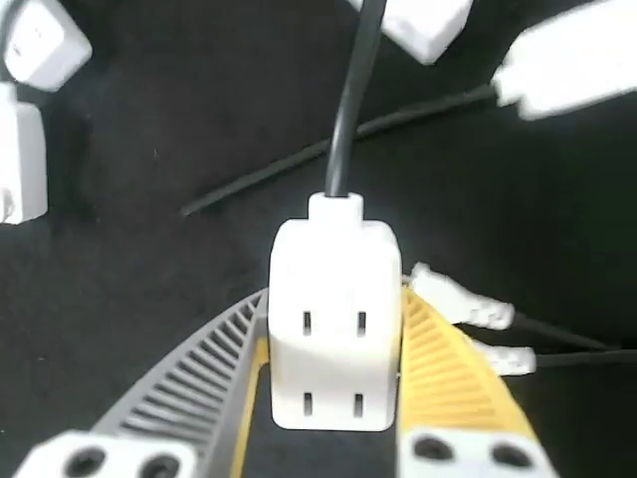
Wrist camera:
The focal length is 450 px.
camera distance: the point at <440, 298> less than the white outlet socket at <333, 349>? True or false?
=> false
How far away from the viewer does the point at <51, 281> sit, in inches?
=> 8.1 inches
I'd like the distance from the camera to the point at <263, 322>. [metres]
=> 0.115 metres
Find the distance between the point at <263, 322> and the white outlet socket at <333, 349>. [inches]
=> 0.7 inches
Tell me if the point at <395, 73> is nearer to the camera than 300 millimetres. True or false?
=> true
